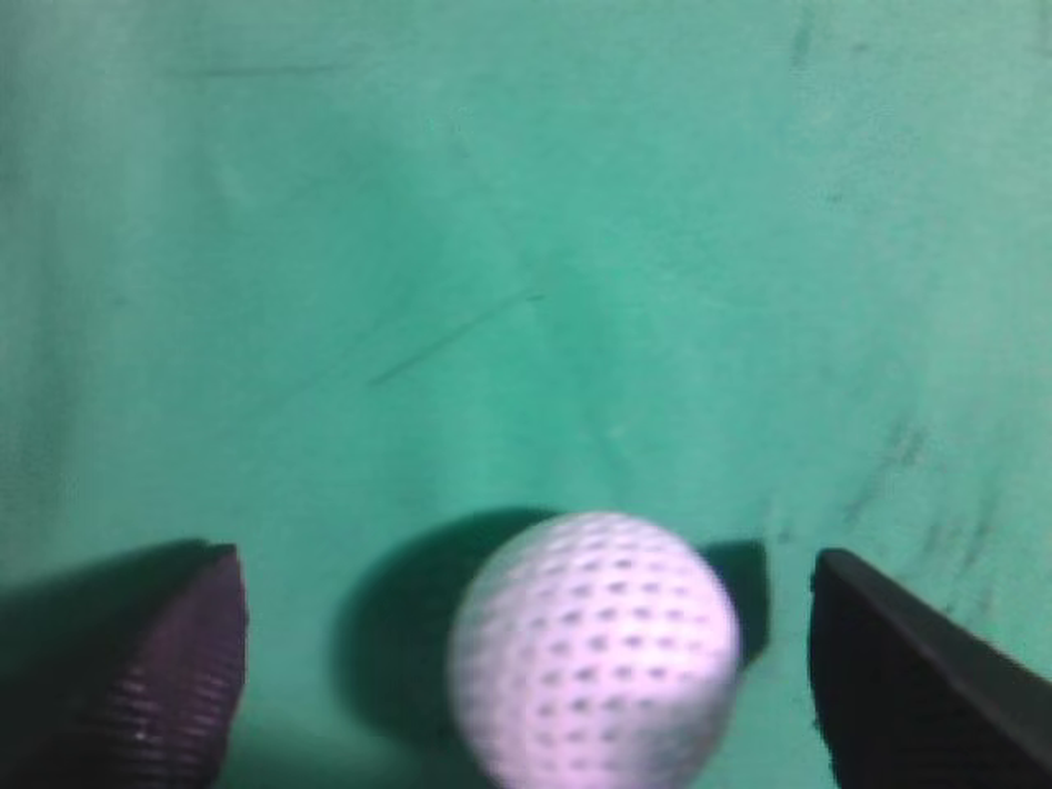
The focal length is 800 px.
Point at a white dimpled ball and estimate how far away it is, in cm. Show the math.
Pixel: (597, 641)
Edges: (451, 650), (738, 650)
Apparent size = 738 - 451 = 287 px
Actual size ≈ 3.8 cm
Depth = focal length * actual size / apparent size = 800 * 3.8 / 287 = 10.6 cm
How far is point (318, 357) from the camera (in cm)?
12.9
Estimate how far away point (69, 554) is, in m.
0.133
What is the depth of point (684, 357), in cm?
13.0
